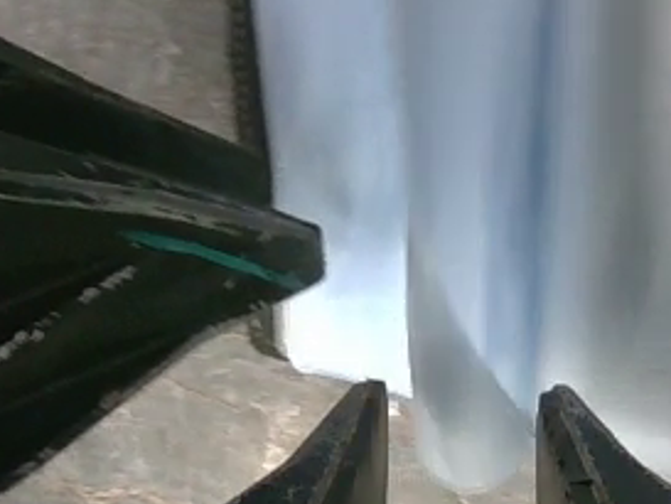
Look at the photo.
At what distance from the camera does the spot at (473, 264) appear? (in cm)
17.7
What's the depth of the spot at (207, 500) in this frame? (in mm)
257
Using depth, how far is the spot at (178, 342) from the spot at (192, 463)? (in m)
0.085
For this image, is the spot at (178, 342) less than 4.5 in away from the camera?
No.
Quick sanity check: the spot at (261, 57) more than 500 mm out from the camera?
No.
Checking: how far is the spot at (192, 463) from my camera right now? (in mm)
257
